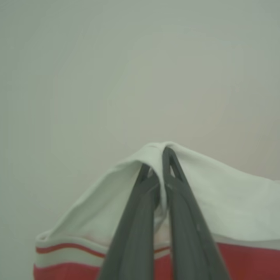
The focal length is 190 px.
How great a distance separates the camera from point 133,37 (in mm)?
274

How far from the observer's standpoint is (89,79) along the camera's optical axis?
0.277m

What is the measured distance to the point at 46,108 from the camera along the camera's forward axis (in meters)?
0.273

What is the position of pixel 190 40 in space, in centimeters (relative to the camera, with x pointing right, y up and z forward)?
(7.7, 15.2, 28.5)

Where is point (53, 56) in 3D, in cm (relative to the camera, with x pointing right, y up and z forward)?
(-11.9, 11.5, 26.8)

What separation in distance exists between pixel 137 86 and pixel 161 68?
4.3 cm

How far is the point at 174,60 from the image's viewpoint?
283 mm

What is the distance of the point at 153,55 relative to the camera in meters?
0.279

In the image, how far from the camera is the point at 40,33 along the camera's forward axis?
26.4 centimetres

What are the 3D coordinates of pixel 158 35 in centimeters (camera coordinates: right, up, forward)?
(2.7, 15.2, 27.7)

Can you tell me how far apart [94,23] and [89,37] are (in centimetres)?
2.1

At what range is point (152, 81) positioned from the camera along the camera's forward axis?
28.3 centimetres

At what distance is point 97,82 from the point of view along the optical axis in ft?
0.912

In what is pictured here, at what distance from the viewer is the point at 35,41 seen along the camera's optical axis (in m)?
0.264
